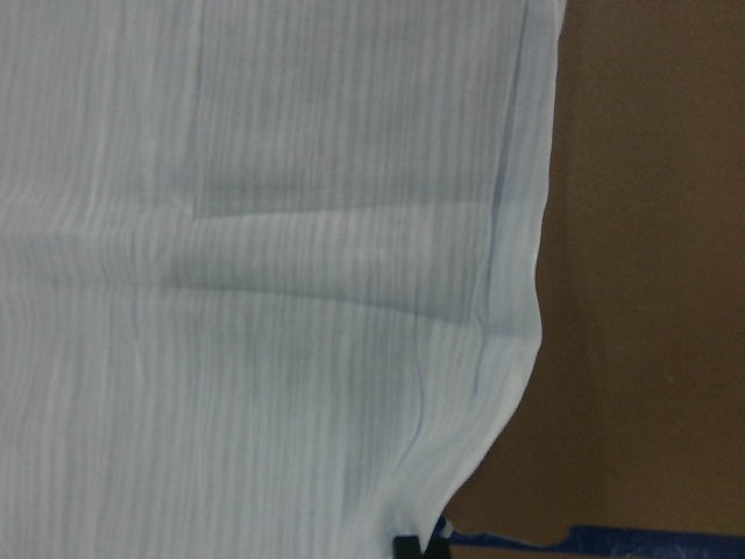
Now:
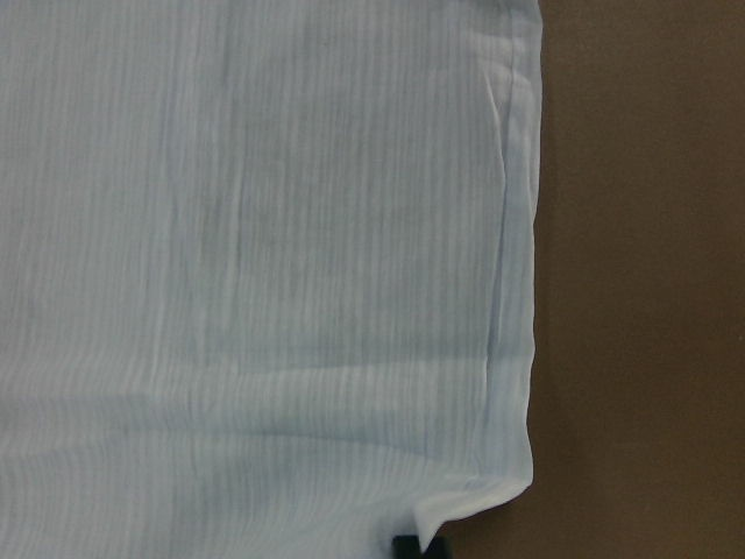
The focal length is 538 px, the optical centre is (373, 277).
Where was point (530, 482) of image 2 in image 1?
[539, 345]
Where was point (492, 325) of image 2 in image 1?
[503, 162]
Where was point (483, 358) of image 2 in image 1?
[488, 201]
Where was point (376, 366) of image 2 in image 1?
[361, 210]
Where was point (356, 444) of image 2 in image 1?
[332, 300]
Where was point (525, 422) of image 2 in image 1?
[533, 274]
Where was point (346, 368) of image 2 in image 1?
[324, 212]
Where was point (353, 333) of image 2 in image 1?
[334, 171]
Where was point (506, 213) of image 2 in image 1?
[527, 29]
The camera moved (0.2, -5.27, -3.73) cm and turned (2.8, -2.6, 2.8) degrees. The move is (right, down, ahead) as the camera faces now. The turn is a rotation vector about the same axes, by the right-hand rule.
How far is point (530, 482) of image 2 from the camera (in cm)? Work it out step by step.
In image 1: (539, 345)
Lens distortion: small
Without the rotation = (539, 345) rotated by (-2.8, 2.6, -2.8) degrees = (571, 364)
Parallax in y = 364 - 482 = -118 px
Pixels from centre = 364 - 277 = 87 px
Depth = (focal length × move down - pixels from centre × move ahead) / parallax = (538 × (-5.27) - 87 × (-3.73)) / (-118) = (-2835.26 - (-324.51)) / (-118) = -2510.75 / (-118) = 21.3 cm
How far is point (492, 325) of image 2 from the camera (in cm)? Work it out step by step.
In image 1: (503, 162)
Lens distortion: small
Without the rotation = (503, 162) rotated by (-2.8, 2.6, -2.8) degrees = (523, 181)
Parallax in y = 181 - 325 = -144 px
Pixels from centre = 181 - 277 = -96 px
Depth = (focal length × move down - pixels from centre × move ahead) / parallax = (538 × (-5.27) - (-96) × (-3.73)) / (-144) = (-2835.26 - 358.08) / (-144) = -3193.34 / (-144) = 22.2 cm
